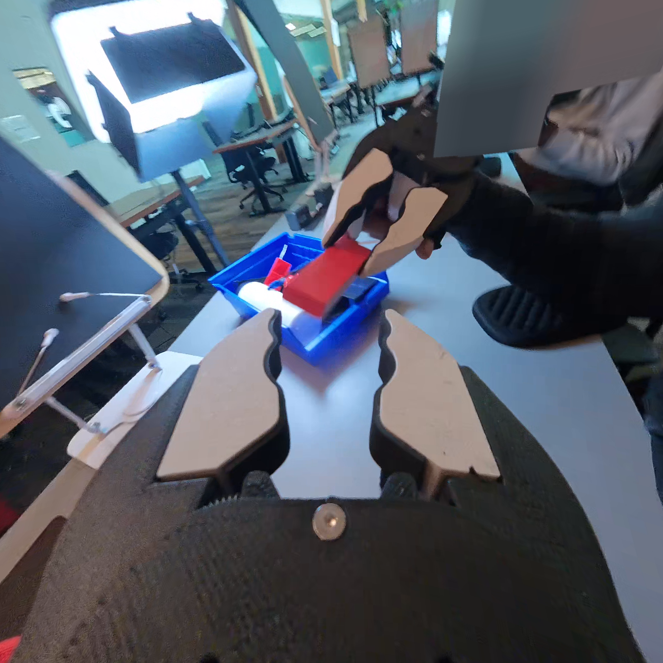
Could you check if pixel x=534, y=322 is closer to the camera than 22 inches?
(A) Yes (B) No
A
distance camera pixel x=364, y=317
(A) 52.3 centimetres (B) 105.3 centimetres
A
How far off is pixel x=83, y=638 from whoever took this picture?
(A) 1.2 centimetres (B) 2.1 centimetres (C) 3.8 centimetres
C
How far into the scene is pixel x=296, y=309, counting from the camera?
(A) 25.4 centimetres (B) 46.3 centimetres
B
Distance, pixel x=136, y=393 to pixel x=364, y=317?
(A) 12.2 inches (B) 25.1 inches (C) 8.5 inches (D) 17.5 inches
D
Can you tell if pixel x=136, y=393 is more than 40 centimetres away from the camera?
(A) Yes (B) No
A
